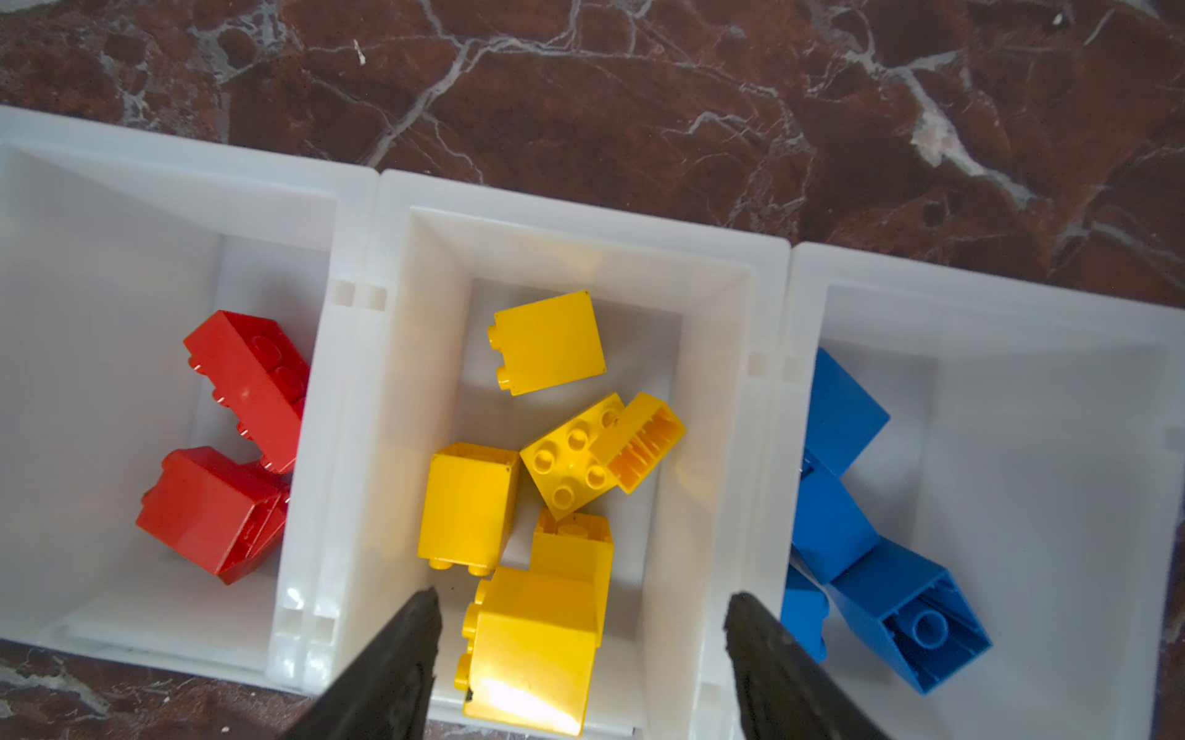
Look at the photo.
Wedging a spacer between the red lego near [241, 348] and the small yellow lego near [636, 443], should it be placed just right or left of the small yellow lego near [636, 443] in the image?
A: left
B: right
A: left
Reading the objects left to right like words in a sentence, does the small yellow lego near [636, 443] come before or after the red lego near [241, 348]?
A: after
B: before
A: after
If the arm on the image's right takes whichever of the two is further right, which does it take, the blue lego near [903, 607] or the yellow lego brick near [545, 337]?
A: the blue lego
B: the yellow lego brick
A: the blue lego
